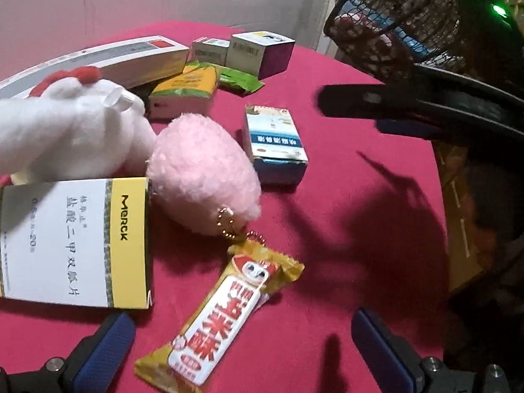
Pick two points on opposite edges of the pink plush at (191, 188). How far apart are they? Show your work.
Physical size ≈ 4.9 cm
Edge pixels: (166, 212), (240, 146)
Size in the image = √((240 − 166)² + (212 − 146)²) = 99 px
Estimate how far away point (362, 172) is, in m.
0.212
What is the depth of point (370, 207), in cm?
18.9
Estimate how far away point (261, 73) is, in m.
0.277
